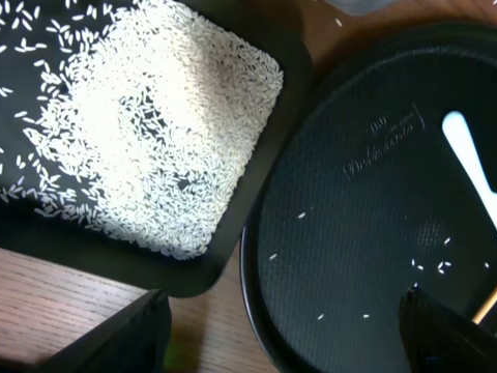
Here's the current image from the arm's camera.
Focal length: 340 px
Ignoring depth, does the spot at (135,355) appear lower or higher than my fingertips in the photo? Lower
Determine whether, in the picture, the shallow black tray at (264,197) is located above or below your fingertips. Above
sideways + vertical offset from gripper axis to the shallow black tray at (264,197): Left by 0.017 m and down by 0.049 m
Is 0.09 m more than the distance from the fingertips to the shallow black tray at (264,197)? No
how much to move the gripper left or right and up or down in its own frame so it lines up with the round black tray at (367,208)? Right by 0.069 m and down by 0.071 m
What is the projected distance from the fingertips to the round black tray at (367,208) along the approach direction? 0.183 m
